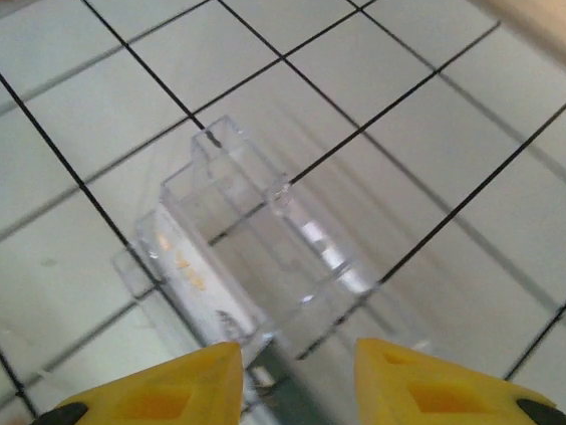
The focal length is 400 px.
* **distance camera to the tray @ <254, 246>:** 284 mm
* **distance camera to the dark card @ <303, 417>:** 190 mm
* **distance camera to point <557, 267>:** 287 mm
* **distance camera to point <14, 230>:** 281 mm
* **distance camera to point <464, 337>:** 265 mm
* **distance camera to the whitish card @ <195, 271>:** 215 mm
* **point <150, 296> depth value:** 267 mm
